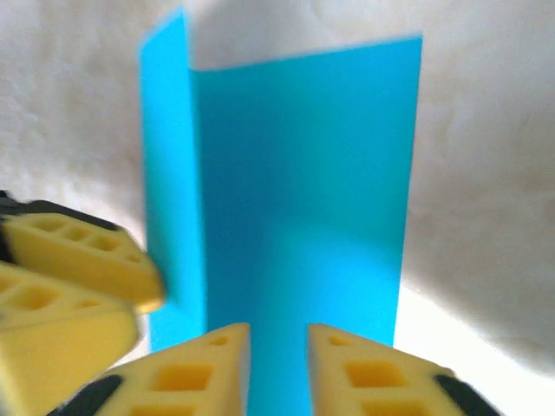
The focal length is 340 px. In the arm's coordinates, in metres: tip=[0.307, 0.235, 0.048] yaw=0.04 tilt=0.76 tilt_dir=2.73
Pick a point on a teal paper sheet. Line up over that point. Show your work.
Teal paper sheet: pixel (303, 173)
Where the gripper would land: (348, 297)
Error right in the picture ≈ -0.020 m
Error up in the picture ≈ 0.044 m
Picture right, in the arm's axes = (cos(yaw), sin(yaw)) = (cos(0.04), sin(0.04)) = (0.999, 0.040)
Picture up, in the arm's axes = (-sin(yaw), cos(yaw)) = (-0.040, 0.999)
Move = error right × picture right + error up × picture up = -0.020 × (0.999, 0.040) + 0.044 × (-0.040, 0.999) = (-0.022, 0.043) m
New position = tip + move = (0.307, 0.235) + (-0.022, 0.043) = (0.285, 0.278) m
Distance to move = √((-0.022)² + 0.043²) = 0.048 m
Lined up before the move (within 0.02 m)? 0.048 ≥ 0.02, so no
